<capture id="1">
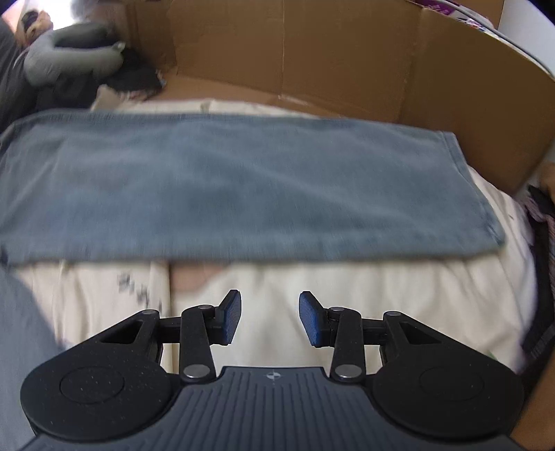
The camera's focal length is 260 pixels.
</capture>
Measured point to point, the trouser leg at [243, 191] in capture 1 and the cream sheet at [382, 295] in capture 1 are 16.6 centimetres apart.
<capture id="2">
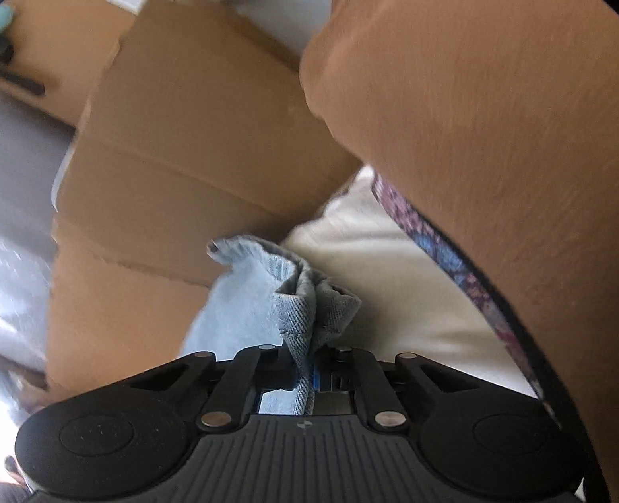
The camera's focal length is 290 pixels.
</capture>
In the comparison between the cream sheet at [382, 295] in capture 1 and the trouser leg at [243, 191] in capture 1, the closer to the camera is the cream sheet.
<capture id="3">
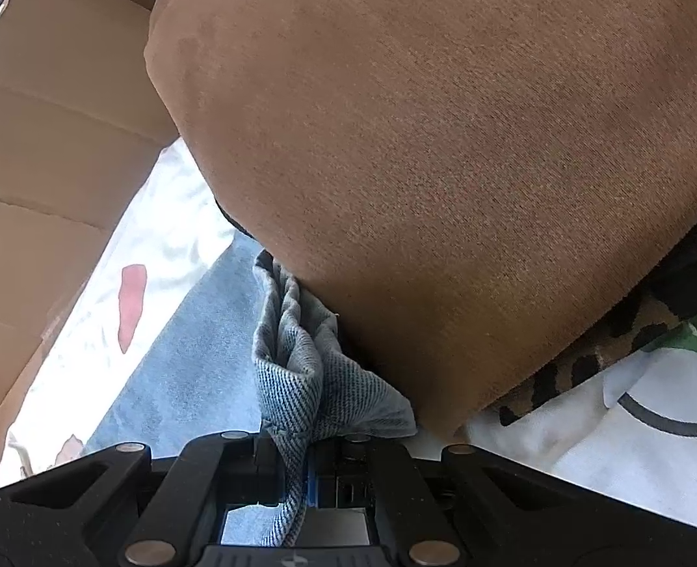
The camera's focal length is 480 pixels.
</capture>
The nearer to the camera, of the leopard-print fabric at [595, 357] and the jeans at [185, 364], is the leopard-print fabric.
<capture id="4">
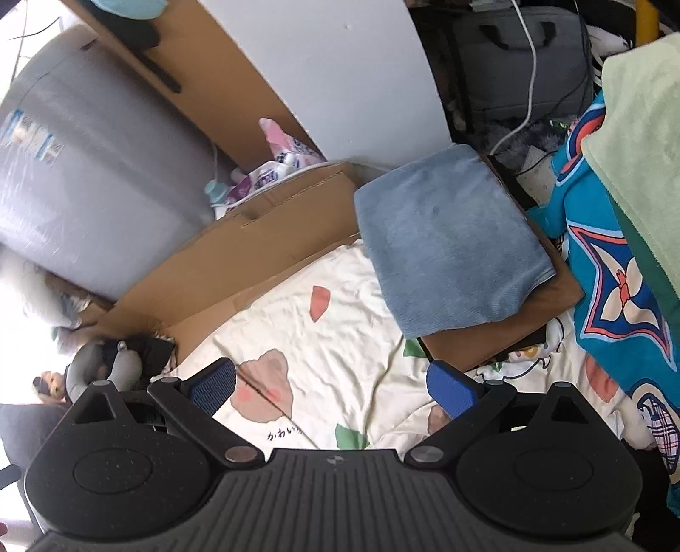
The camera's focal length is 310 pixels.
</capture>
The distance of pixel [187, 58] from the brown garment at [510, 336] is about 84.8 centimetres.
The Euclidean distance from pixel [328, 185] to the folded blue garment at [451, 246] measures 23.1 centimetres.
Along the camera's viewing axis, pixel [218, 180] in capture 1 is 26.4 centimetres out.
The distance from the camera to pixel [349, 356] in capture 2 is 9.8 centimetres.
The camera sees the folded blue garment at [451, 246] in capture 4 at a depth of 44.2 centimetres.
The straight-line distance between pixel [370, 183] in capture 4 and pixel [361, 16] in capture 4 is 28.8 centimetres.
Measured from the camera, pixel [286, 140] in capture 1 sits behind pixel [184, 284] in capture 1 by 9.5 centimetres.
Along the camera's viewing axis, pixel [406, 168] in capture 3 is 14.7 centimetres out.
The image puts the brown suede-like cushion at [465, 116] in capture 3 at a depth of 13.8 centimetres.
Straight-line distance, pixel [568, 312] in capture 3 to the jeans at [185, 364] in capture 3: 15.0 centimetres.
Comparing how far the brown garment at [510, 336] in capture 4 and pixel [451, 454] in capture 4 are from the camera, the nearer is pixel [451, 454] in capture 4.
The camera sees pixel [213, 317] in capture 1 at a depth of 9.0 centimetres.
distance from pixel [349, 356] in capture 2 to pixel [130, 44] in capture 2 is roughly 21.9 centimetres
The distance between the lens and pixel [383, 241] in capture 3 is 15.1 centimetres.
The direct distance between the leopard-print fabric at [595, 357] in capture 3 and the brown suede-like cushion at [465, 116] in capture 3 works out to 8.5 centimetres.
